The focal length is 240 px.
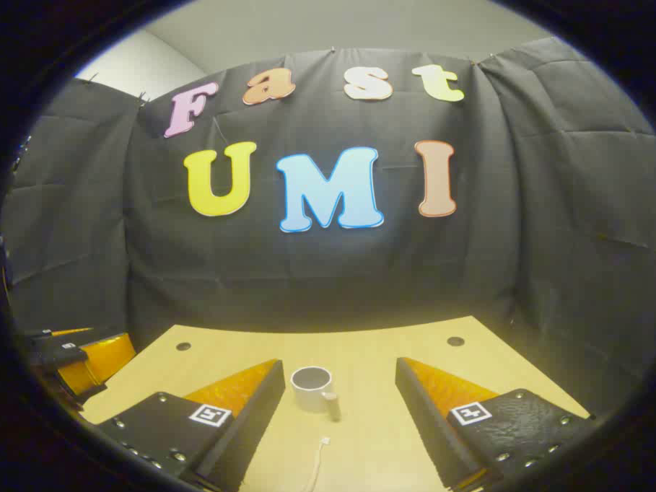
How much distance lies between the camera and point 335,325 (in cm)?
83.6

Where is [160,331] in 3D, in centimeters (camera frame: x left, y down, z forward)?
(86.3, 46.0, 91.0)

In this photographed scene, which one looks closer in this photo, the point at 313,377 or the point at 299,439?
the point at 299,439

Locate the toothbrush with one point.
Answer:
(315, 470)

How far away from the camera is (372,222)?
32.07 inches

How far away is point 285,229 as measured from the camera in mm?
844

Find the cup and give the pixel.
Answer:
[314, 389]

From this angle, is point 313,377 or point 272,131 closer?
point 313,377

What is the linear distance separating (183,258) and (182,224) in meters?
0.164

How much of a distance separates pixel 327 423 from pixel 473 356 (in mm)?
417

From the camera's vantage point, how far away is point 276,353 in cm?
58.6

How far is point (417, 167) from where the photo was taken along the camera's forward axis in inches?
31.47

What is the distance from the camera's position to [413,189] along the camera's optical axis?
0.804 meters

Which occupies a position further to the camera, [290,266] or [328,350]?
[290,266]

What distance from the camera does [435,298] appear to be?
810mm

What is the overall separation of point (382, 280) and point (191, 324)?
0.859 m

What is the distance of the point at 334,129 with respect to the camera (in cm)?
81.8

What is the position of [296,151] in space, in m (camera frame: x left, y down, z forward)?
(0.117, -0.406, 0.832)

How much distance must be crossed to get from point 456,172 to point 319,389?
2.990 feet
